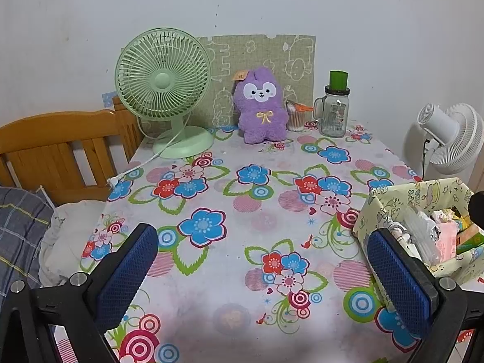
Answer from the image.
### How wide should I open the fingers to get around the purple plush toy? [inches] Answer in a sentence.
The physical width of the purple plush toy comes out to 5.0 inches.

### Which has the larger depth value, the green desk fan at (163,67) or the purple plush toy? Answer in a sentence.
Of the green desk fan at (163,67) and the purple plush toy, the more distant from the viewpoint is the purple plush toy.

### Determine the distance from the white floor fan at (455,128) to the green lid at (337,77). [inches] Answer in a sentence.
From the white floor fan at (455,128) to the green lid at (337,77) it is 20.8 inches.

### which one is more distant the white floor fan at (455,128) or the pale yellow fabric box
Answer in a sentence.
Measured from the camera, the farther of the white floor fan at (455,128) and the pale yellow fabric box is the white floor fan.

